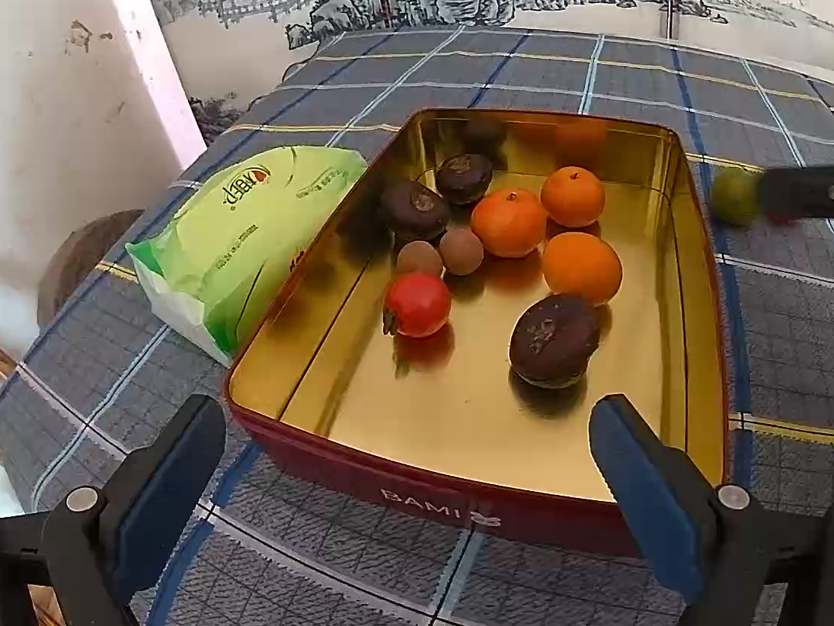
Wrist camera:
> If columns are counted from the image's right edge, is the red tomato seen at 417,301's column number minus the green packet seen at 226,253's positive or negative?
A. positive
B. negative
B.
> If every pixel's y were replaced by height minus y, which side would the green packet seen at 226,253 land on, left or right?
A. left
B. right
A.
